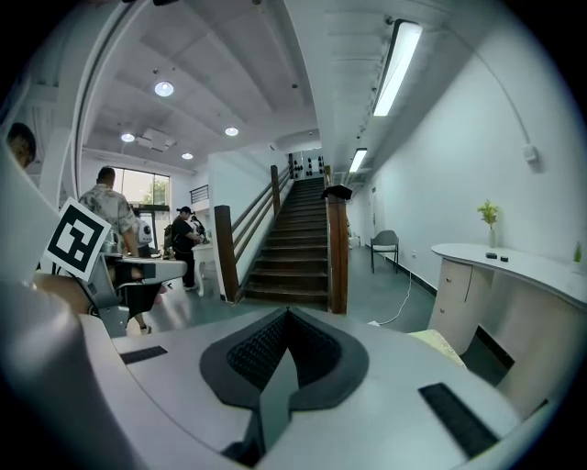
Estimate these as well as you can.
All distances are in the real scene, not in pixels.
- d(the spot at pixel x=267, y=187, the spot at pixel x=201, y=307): 2.7m.
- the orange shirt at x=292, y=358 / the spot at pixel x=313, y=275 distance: Not in the image.
